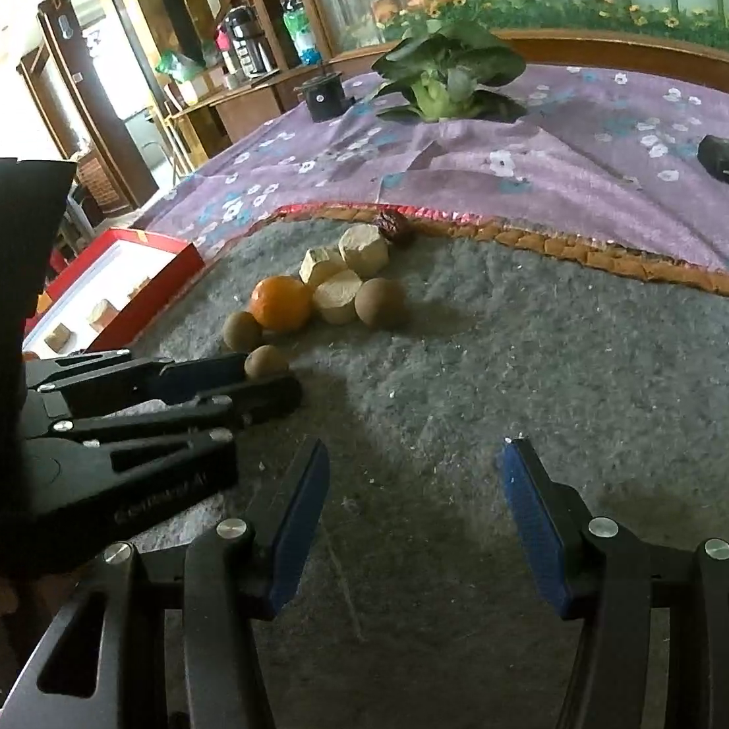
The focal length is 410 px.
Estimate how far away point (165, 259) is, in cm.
33.0
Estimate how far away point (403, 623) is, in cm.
11.2
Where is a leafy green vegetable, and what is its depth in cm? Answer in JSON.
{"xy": [440, 70], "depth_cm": 32.6}
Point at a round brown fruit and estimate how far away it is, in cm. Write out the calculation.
Location: (381, 298)
Edge pixels: (354, 303), (405, 303)
Size in pixels = 405 - 354 = 51 px
Actual size ≈ 2.4 cm
Distance from the camera = focal length · actual size / size in pixels = 410 · 2.4 / 51 = 19.3 cm
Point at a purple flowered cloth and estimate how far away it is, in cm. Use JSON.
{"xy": [602, 153], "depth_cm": 28.3}
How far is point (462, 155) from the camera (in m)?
0.31
